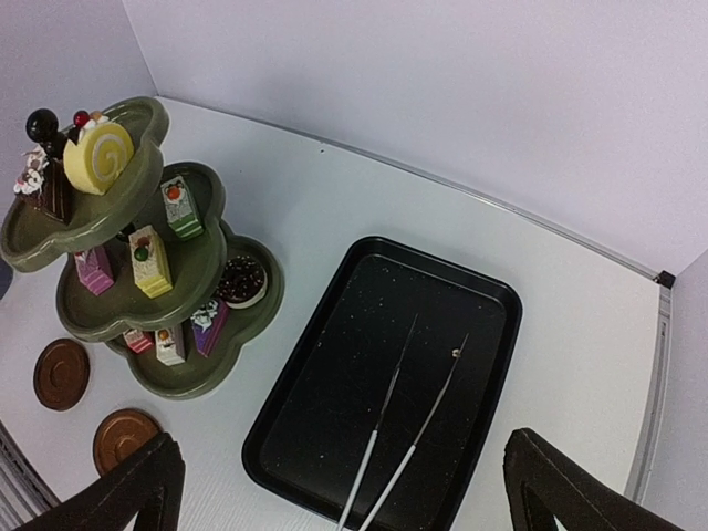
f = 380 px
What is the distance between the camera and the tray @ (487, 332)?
approximately 45.6cm
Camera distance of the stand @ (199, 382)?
approximately 42.3cm
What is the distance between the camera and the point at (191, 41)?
approximately 60.2cm
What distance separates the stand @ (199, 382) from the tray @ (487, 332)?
approximately 36.2cm
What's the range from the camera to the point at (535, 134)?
approximately 45.8cm
